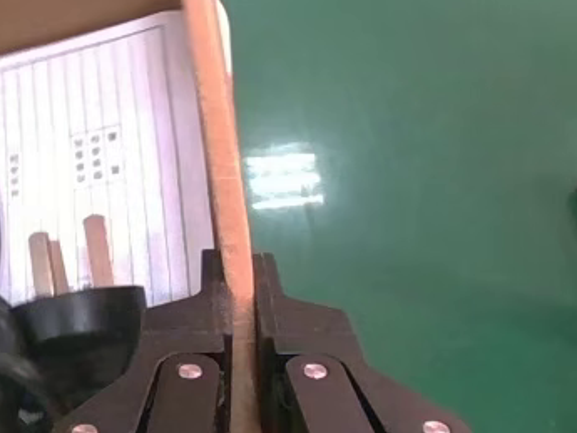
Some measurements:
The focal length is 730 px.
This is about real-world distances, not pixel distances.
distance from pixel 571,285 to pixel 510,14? approximately 0.456 m
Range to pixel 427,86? approximately 1.179 m
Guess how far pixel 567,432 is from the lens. approximately 0.981 m
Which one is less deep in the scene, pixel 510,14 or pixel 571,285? pixel 571,285
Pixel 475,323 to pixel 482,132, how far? approximately 0.299 m
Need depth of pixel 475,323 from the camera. approximately 1.032 m
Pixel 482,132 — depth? approximately 1.151 m
